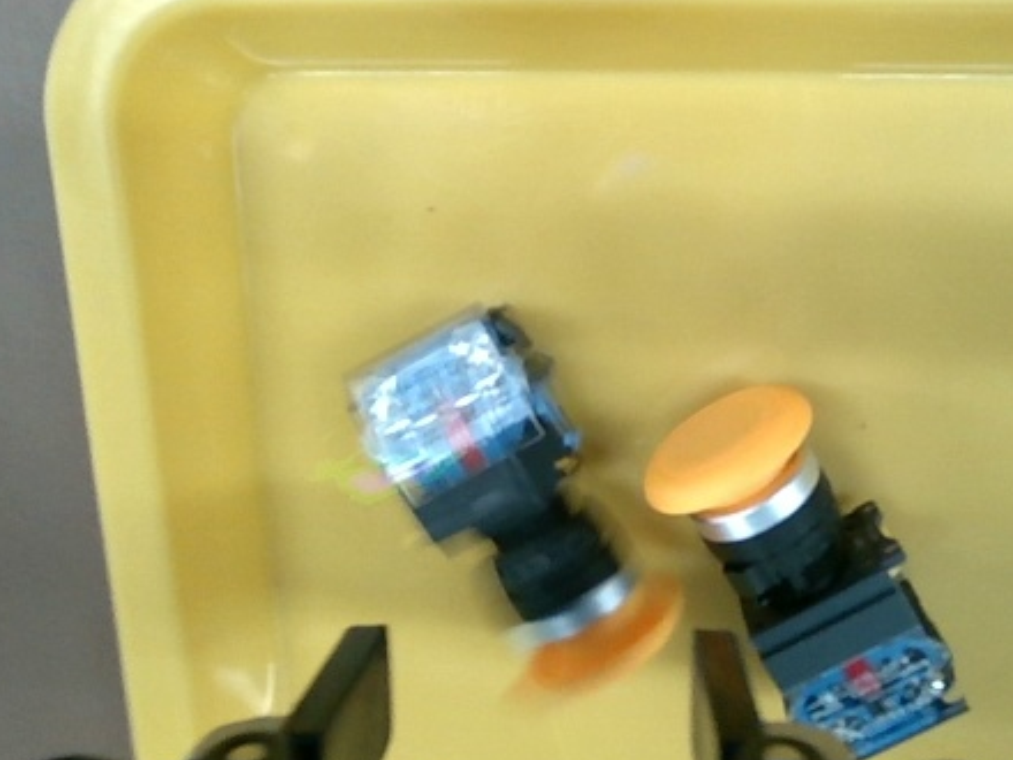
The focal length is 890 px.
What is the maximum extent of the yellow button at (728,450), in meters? Approx. 0.038 meters
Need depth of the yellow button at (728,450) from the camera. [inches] Approx. 7.1 inches
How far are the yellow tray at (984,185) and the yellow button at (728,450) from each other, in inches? Approx. 3.1 inches
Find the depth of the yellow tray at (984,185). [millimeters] Approx. 188 millimeters
